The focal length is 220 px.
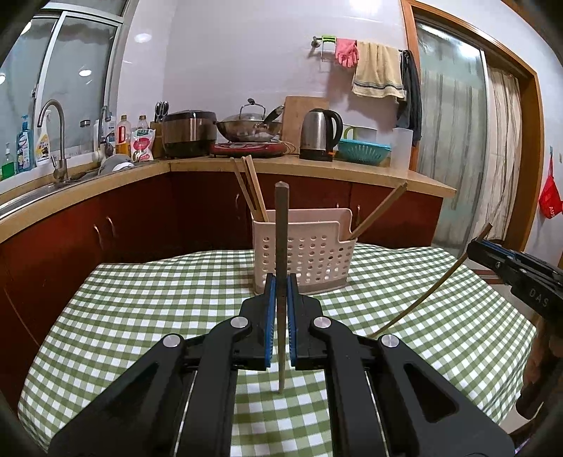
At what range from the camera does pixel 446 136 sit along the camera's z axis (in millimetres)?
1173

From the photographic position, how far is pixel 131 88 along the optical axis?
0.922m

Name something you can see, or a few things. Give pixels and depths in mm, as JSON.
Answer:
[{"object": "kettle", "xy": [320, 134], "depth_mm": 832}, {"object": "pink perforated utensil holder", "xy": [310, 257], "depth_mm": 354}, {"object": "green-and-white checked cloth", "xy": [141, 316], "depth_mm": 287}, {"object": "wooden counter", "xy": [317, 169], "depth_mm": 680}, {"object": "dark wooden chopstick", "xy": [282, 246], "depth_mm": 102}, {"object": "teal colander", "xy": [364, 149], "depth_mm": 883}]

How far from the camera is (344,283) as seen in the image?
409 millimetres

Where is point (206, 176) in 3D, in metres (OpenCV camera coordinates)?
(-0.287, -0.192, 0.781)

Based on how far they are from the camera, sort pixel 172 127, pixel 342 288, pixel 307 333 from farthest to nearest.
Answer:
pixel 172 127, pixel 342 288, pixel 307 333

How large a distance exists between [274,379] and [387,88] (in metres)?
1.268

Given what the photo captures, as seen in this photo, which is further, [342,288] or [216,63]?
[216,63]

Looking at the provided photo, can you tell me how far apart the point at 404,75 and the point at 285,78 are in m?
0.695

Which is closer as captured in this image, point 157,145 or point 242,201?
point 242,201

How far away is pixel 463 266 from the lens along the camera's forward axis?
18.21 inches

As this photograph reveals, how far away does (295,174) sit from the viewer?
2.300 feet

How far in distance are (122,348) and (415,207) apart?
875 millimetres

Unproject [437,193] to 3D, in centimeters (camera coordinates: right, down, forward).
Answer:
(54.2, -11.6, 61.1)

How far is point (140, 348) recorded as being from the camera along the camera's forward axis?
0.230m

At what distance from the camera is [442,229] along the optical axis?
55.01 inches

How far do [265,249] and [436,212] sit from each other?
2.236ft

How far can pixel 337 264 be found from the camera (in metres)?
0.381
